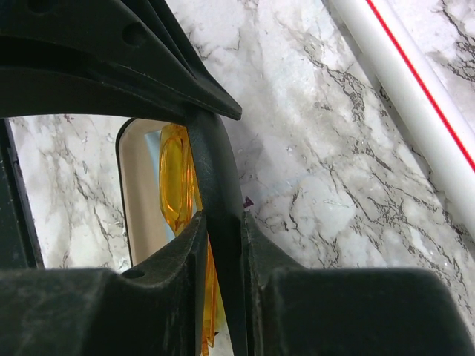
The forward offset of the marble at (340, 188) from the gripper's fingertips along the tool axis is 36 millimeters.
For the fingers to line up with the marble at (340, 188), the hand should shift 72 millimeters to the right.
